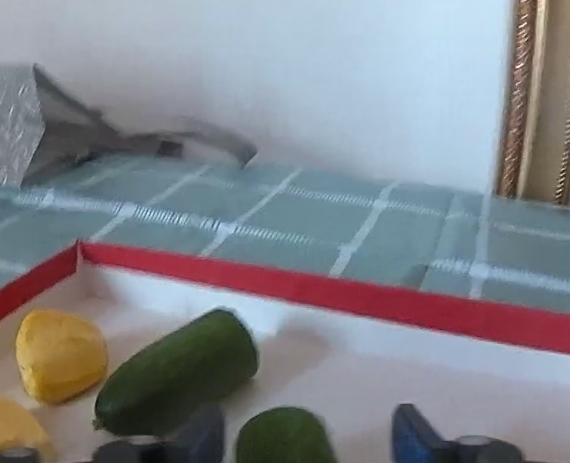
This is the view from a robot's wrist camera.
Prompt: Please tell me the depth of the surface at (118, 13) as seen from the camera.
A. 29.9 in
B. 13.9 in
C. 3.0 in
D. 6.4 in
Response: A

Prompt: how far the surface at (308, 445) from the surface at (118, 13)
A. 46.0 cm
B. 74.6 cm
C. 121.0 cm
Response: B

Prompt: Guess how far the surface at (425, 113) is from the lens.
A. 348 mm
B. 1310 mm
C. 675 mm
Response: C

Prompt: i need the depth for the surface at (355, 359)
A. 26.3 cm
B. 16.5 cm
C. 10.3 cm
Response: A

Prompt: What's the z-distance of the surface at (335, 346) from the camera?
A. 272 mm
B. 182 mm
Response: A

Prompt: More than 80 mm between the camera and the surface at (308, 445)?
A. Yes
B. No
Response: A

